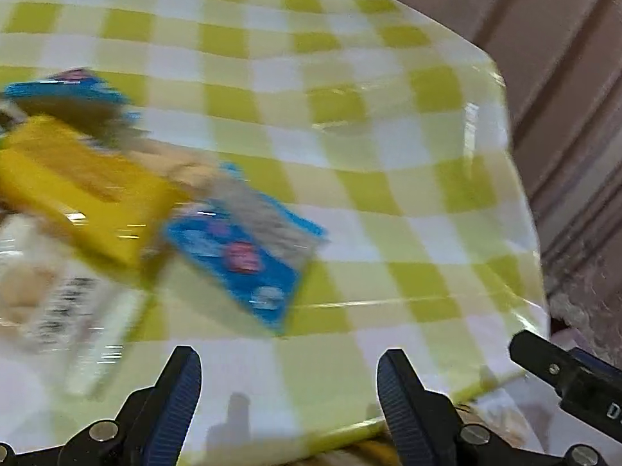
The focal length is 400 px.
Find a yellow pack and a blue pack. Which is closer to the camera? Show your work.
Yellow pack: at (49, 170), depth: about 17.1 cm
Blue pack: at (256, 245), depth: about 21.9 cm
Compare the depths: 17.1 < 21.9
Closer to the camera: yellow pack
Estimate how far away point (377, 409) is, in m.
0.20
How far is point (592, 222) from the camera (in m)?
1.25
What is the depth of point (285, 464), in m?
0.17
